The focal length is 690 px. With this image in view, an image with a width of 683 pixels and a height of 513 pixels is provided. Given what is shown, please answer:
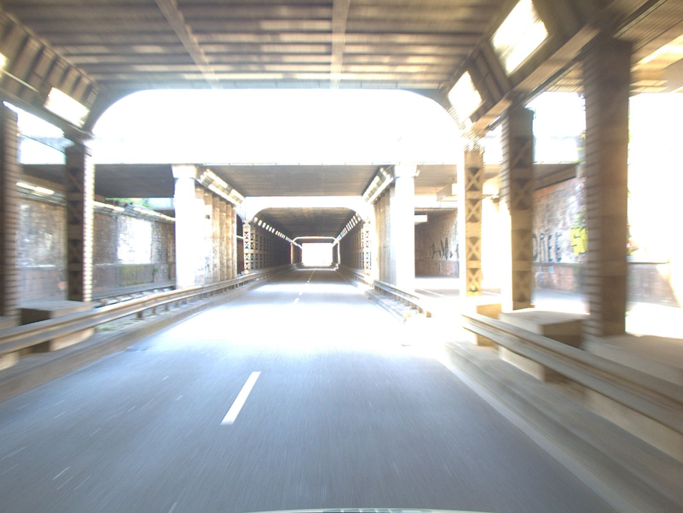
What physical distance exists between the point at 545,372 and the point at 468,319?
3.89 metres

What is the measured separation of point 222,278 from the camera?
106 ft

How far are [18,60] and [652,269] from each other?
898 cm

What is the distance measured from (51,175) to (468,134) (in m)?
19.6

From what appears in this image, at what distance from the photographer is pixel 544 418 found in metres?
6.52

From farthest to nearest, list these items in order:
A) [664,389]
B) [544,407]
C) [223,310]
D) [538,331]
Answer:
[223,310] > [538,331] > [544,407] > [664,389]

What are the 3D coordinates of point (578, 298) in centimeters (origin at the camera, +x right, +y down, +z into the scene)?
(776, 132, 2257)

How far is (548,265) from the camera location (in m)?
27.5

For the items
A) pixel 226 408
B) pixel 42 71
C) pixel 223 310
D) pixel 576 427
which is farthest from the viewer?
pixel 223 310

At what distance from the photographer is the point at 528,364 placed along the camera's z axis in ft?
28.0

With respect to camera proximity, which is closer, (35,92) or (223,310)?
(35,92)

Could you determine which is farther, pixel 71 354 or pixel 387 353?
pixel 387 353

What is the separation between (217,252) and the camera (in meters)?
30.2

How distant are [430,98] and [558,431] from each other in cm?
890

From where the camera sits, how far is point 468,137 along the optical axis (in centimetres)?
1365

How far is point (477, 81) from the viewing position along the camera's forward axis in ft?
37.2

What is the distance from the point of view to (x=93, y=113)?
44.3 feet

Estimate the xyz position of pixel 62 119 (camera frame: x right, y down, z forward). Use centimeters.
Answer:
(-497, -232, 1226)

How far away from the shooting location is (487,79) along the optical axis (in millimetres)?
11325

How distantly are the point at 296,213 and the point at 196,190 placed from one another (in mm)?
25007

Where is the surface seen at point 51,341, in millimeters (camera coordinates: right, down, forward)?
(-4592, 1275, 10899)

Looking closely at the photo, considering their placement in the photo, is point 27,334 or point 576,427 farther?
point 27,334

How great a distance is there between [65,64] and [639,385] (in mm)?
10008
